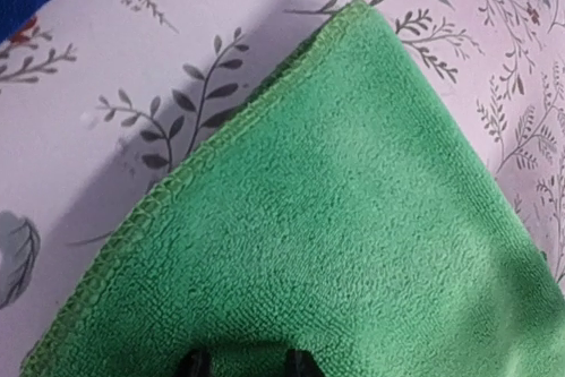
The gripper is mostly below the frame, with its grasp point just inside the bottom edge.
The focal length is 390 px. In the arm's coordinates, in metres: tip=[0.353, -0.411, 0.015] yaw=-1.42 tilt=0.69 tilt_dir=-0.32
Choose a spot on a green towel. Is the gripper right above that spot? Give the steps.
Green towel: pixel (339, 228)
Going straight down, the gripper lands at: (248, 366)
Error right in the image ~ 0.026 m
Error up in the image ~ 0.038 m
Image right, in the arm's axes = (cos(yaw), sin(yaw)) = (cos(-1.42), sin(-1.42)) = (0.150, -0.989)
Image up, in the arm's axes = (-sin(yaw), cos(yaw)) = (0.989, 0.150)
Move = error right * image right + error up * image up = 0.026 * (0.150, -0.989) + 0.038 * (0.989, 0.150) = (0.041, -0.020) m
Goal = tip + move = (0.353, -0.411) + (0.041, -0.020) = (0.394, -0.431) m
Length of the move = sqrt(0.041**2 + (-0.020)**2) = 0.046 m
Lined up (within 0.02 m)? 0.046 >= 0.02, so no
